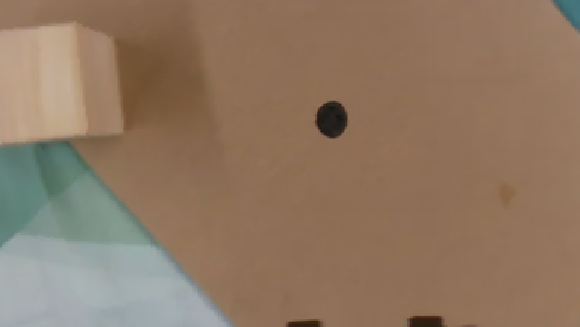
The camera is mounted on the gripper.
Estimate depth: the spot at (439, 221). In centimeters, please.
42.3 cm

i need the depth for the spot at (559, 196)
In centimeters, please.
41.6 cm

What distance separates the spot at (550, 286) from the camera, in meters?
0.417 m

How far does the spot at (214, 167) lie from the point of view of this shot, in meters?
0.436 m

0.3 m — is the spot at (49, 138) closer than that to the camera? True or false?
false

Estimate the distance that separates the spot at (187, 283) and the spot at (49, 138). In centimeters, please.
12.4 cm

